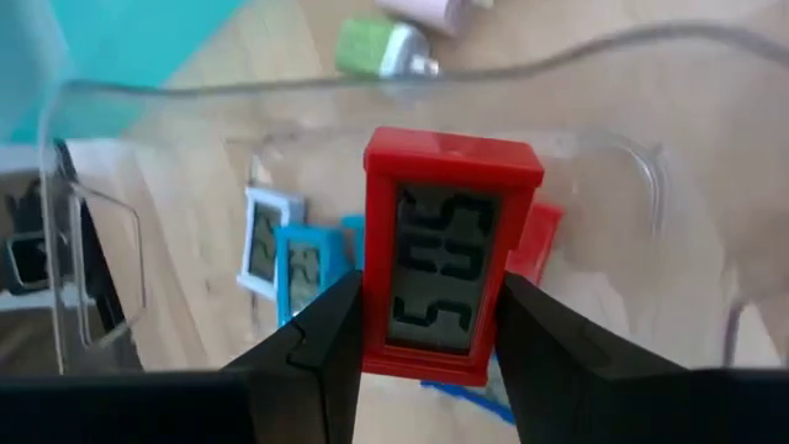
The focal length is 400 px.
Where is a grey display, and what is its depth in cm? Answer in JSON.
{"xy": [448, 216], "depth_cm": 7.9}
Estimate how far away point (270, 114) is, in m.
0.249
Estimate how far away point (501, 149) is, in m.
0.079
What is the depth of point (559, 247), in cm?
18.1
